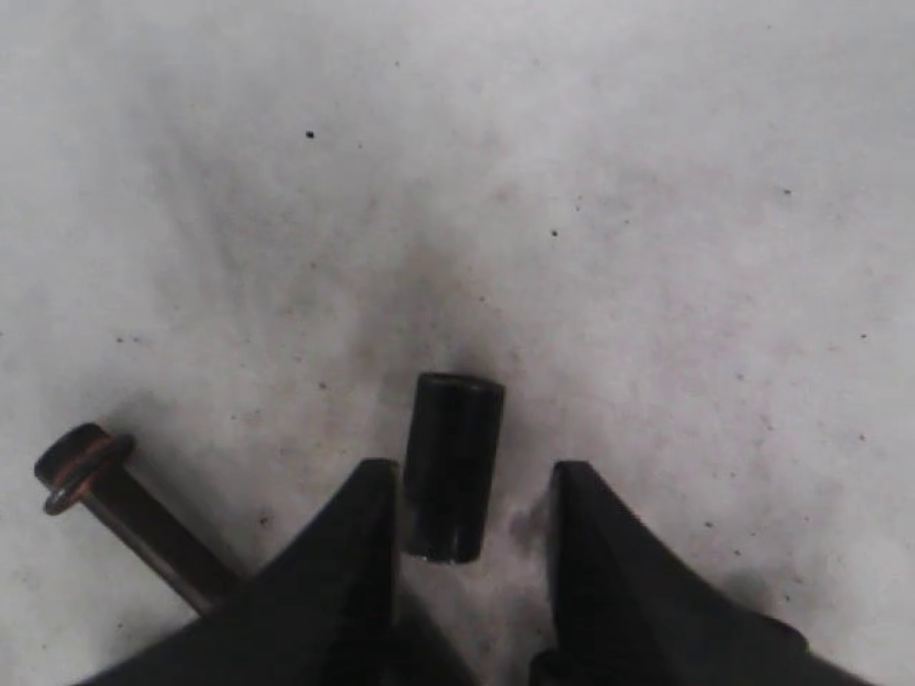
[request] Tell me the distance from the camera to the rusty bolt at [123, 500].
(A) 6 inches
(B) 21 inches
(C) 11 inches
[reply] A
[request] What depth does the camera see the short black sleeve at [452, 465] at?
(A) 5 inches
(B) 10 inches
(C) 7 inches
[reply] A
